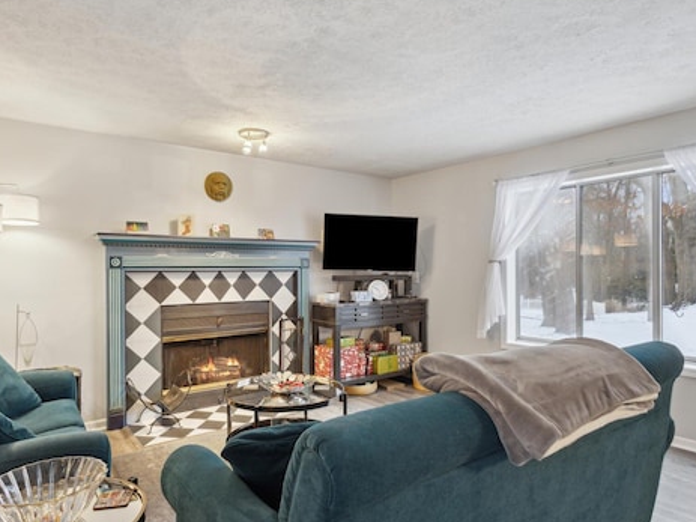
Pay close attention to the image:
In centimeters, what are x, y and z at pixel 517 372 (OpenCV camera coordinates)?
(53, 35, 146)

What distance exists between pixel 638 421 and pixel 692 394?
2.07m

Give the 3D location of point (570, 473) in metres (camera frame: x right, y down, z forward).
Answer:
(0.75, 0.72, 1.58)

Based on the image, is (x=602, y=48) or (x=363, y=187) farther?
(x=363, y=187)

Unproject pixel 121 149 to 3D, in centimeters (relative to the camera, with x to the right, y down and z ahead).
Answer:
(-198, -96, 393)

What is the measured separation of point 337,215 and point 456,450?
3977 mm

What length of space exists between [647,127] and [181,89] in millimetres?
3463

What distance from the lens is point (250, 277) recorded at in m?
4.64

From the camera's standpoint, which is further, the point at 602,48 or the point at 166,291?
the point at 166,291

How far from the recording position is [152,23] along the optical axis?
2.15m

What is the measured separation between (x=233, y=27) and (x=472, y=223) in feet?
11.2

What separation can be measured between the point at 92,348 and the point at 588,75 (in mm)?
4096

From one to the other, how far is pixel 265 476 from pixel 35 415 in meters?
1.87

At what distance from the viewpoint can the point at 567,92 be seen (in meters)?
3.12

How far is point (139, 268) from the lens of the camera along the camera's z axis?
3.91 metres

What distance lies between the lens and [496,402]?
1296 millimetres

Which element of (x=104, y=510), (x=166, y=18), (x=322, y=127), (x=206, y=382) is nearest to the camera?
(x=104, y=510)

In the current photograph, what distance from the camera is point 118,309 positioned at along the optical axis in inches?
148

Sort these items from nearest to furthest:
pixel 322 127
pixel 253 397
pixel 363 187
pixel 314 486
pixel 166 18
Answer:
pixel 314 486
pixel 166 18
pixel 253 397
pixel 322 127
pixel 363 187

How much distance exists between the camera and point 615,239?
3987 millimetres

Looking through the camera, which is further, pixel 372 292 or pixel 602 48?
pixel 372 292

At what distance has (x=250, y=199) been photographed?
4713 millimetres

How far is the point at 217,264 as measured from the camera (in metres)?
4.33
